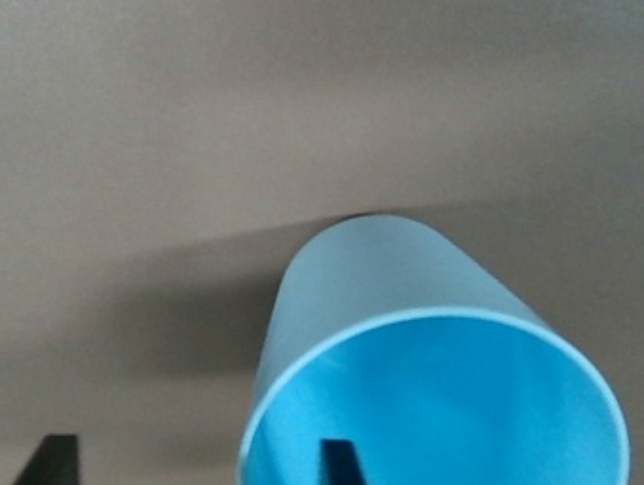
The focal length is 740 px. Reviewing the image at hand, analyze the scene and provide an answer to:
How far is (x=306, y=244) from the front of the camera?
8.58 inches

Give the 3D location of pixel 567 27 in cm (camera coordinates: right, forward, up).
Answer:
(6.6, 20.5, 5.8)

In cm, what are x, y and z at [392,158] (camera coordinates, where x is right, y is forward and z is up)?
(1.9, 21.2, 2.4)

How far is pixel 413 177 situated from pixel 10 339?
0.131 meters

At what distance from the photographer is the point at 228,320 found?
22.4 cm

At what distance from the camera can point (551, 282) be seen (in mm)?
232

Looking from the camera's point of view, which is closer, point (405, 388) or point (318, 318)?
point (318, 318)

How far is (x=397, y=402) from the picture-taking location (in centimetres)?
22.2

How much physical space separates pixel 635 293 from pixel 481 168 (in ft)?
0.216

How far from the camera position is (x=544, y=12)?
0.202m

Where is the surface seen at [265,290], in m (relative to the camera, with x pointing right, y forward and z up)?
(-0.018, 0.222, -0.014)

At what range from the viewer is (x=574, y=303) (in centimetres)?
23.6

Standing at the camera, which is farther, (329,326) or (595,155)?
(595,155)

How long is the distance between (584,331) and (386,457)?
0.261 ft

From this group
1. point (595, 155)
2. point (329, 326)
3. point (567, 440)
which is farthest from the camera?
point (595, 155)

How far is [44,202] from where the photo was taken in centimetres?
20.4

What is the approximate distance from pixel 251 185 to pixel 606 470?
11.3 centimetres

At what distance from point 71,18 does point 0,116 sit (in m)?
0.034

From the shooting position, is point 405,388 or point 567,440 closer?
point 567,440

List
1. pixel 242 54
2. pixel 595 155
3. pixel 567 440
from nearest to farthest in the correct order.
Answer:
pixel 567 440, pixel 242 54, pixel 595 155

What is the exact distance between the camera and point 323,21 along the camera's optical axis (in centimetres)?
19.6

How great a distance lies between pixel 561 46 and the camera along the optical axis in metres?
0.206

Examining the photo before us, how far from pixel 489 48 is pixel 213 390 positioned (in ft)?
0.429
